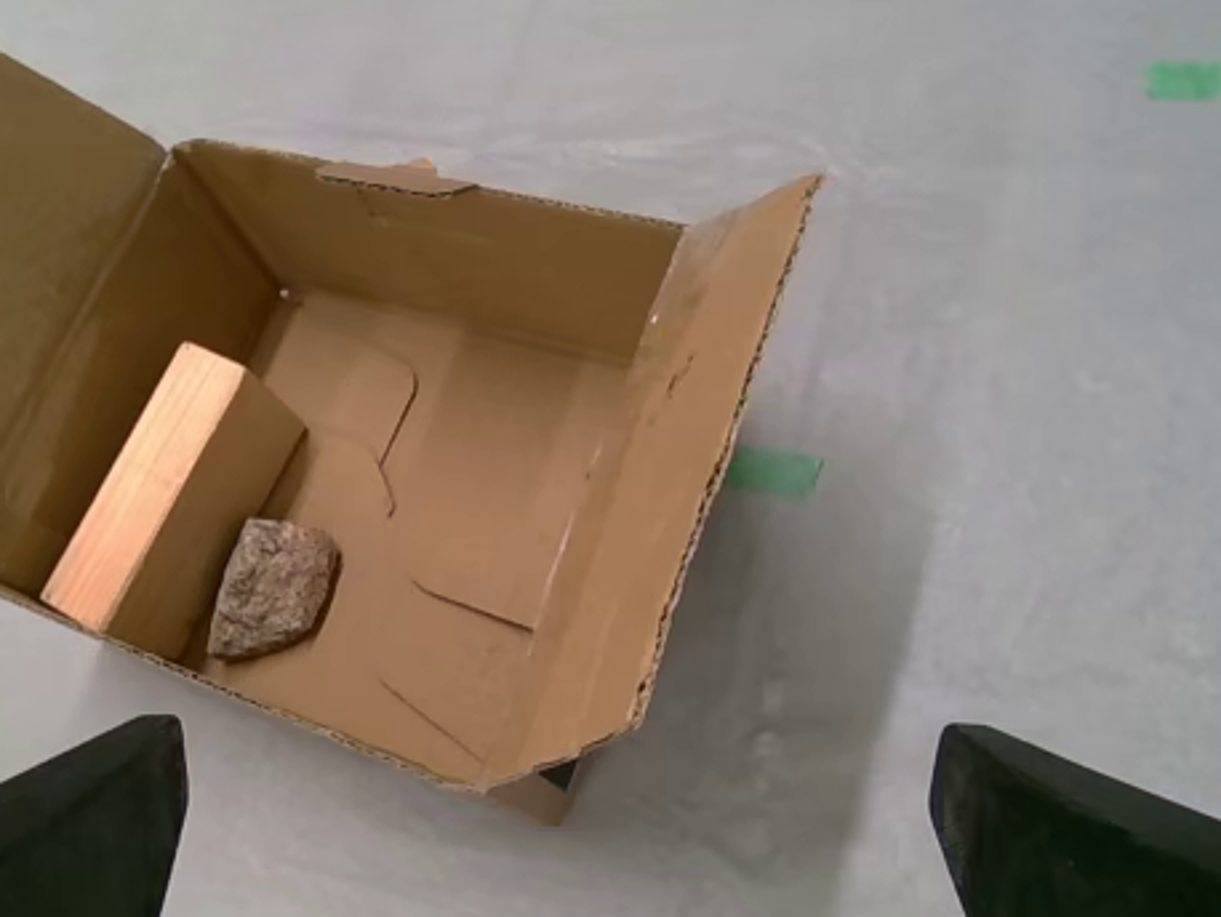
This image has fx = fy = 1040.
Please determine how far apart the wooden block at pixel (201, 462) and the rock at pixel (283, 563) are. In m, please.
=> Approximately 0.054 m.
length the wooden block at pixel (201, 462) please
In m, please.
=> About 0.121 m.
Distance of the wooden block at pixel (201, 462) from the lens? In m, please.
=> Looks like 0.426 m.
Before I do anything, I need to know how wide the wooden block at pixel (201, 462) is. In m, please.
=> Best guess: 0.060 m.
